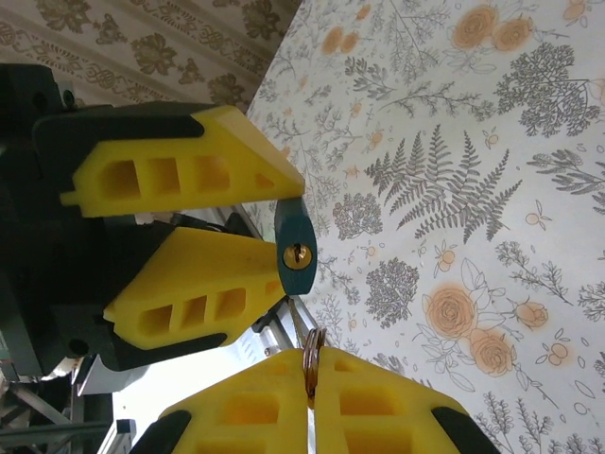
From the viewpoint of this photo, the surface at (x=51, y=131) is 3 inches away.
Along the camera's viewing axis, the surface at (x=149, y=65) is 24 inches out.
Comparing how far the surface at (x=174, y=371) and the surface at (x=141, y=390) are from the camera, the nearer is the surface at (x=174, y=371).
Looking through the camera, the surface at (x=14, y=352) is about 4 inches away.
